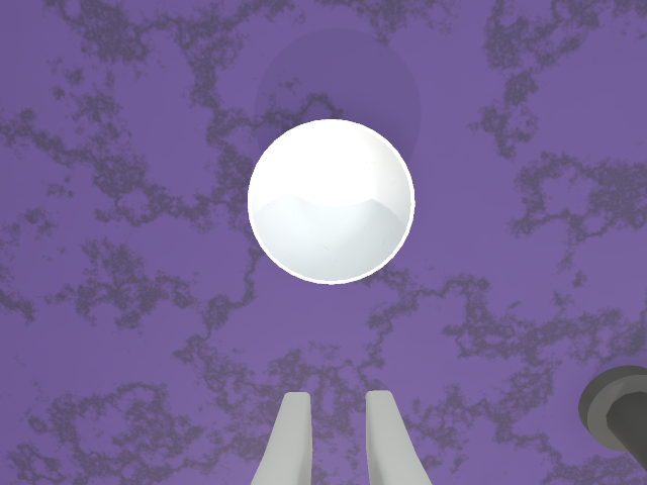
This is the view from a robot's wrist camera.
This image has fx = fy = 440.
| forward end effector travel left to the bowl at 331,201 | 31.5cm. |
| required vertical gripper shift to pixel 123,158, wrist frame | Up 3.4cm. |
| distance from fingertips to pixel 342,224 | 31.6cm. |
| fingertips to pixel 189,202 | 34.6cm. |
| pixel 123,158 horizontal side vs hand | Left. |
